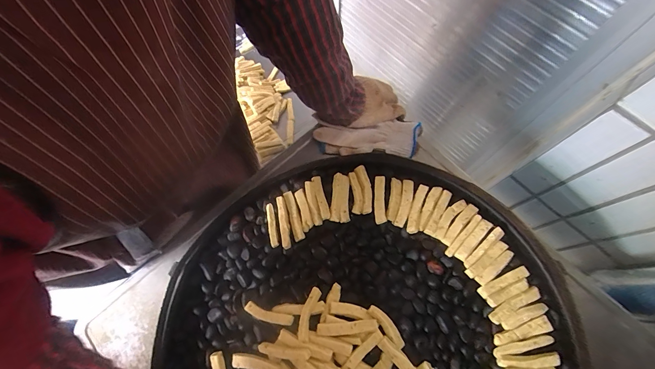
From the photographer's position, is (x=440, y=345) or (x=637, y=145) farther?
(x=637, y=145)

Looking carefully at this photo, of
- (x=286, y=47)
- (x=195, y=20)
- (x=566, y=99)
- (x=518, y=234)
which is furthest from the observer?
(x=566, y=99)

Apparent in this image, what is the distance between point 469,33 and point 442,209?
0.449 m

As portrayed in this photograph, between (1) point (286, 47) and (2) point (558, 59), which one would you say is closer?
(1) point (286, 47)

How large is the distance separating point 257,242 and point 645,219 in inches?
25.86

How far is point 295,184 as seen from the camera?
0.469 meters

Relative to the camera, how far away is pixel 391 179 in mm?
459

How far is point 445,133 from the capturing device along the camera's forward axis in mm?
894

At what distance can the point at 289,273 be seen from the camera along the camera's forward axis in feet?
1.430

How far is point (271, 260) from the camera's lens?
0.441 m

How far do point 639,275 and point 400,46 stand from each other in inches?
27.27

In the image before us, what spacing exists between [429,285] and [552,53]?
0.484 meters

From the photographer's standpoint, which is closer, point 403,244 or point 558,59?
point 403,244

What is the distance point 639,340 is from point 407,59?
731 mm

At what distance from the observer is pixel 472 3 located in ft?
2.019

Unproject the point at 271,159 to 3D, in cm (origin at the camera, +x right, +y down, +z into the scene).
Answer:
(-14.7, -6.6, 76.6)

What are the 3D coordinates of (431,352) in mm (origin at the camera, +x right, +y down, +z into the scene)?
(140, 224, 394)

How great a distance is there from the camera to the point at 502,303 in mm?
398

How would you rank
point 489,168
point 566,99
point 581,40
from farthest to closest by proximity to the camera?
1. point 489,168
2. point 566,99
3. point 581,40

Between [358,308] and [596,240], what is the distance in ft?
1.786

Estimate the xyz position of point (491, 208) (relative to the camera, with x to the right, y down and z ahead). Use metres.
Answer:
(0.246, 0.035, 0.441)

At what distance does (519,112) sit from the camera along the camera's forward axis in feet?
2.162

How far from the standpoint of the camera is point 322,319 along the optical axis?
39.6 cm
